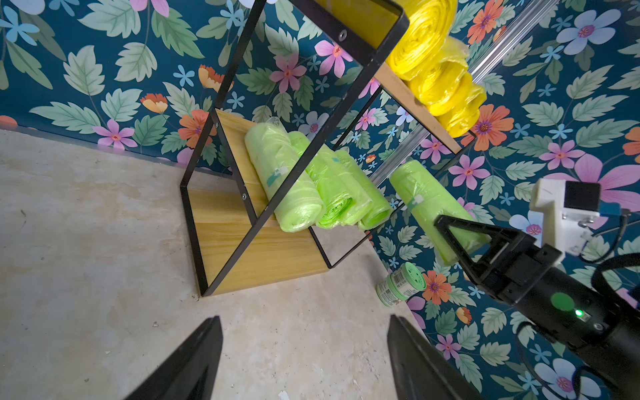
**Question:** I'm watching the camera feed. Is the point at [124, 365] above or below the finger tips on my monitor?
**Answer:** Below.

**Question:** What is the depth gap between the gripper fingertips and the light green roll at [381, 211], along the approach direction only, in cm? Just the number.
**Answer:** 25.4

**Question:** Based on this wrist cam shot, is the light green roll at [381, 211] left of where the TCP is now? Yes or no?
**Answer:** No.

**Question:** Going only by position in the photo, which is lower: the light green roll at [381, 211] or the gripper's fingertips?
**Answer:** The gripper's fingertips.

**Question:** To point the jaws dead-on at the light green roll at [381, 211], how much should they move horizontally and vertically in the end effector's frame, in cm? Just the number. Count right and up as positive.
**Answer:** [11.7, -8.9]

